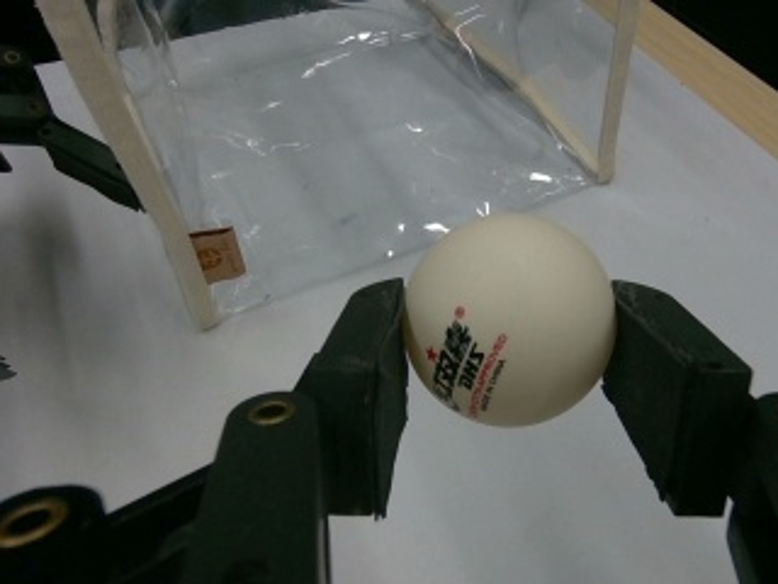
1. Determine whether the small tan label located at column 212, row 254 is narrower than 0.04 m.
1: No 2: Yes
2
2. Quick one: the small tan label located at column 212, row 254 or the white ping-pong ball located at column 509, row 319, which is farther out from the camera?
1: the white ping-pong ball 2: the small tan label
2
